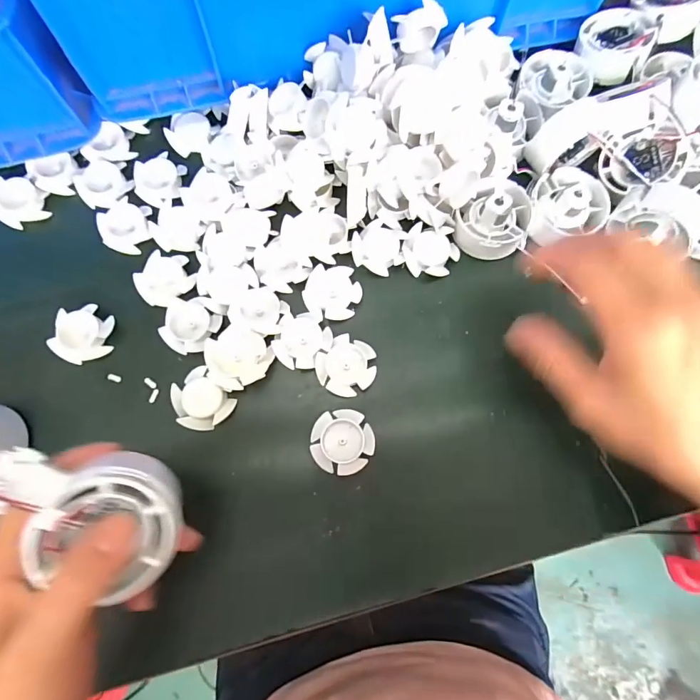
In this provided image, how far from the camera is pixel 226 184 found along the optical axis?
1.001 ft

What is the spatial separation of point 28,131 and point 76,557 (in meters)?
0.314

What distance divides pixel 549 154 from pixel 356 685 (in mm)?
445

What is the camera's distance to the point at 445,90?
0.939ft

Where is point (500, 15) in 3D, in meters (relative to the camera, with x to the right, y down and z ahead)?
(0.114, -0.254, 0.314)

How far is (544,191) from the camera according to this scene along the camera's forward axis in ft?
1.014

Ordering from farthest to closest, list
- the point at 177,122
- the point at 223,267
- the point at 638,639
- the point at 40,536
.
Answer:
the point at 638,639 > the point at 177,122 > the point at 223,267 > the point at 40,536

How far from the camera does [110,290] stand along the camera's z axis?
302mm

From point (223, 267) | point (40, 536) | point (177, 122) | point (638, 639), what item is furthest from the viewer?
point (638, 639)

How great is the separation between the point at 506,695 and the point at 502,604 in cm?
9.9

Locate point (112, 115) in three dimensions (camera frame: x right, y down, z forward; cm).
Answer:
(-17.9, -17.7, 31.3)

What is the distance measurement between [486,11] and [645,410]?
313mm

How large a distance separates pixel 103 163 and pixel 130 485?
0.265 meters

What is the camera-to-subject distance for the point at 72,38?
0.867ft

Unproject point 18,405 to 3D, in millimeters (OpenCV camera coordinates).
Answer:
(-223, 38, 279)

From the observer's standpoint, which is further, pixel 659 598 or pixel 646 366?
pixel 659 598

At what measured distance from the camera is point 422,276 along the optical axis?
30.7 cm

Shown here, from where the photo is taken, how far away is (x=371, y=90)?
295 mm

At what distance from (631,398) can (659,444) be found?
0.023 m

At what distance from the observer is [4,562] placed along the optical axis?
0.174m

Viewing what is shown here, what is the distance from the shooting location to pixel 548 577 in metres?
0.923

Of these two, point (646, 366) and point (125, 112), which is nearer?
point (646, 366)

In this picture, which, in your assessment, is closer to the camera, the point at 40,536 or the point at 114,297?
the point at 40,536
